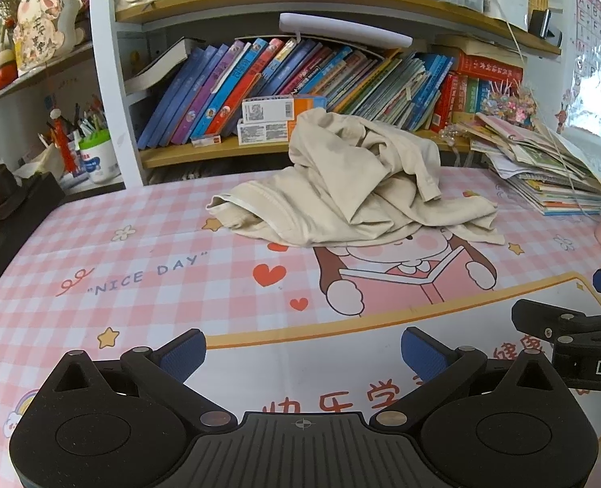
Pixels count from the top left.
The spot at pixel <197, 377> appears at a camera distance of 20.6 cm.
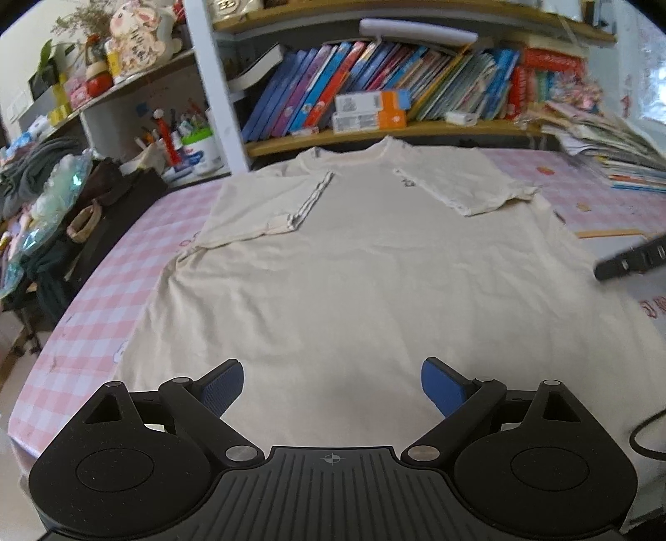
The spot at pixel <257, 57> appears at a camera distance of 63.1 cm.
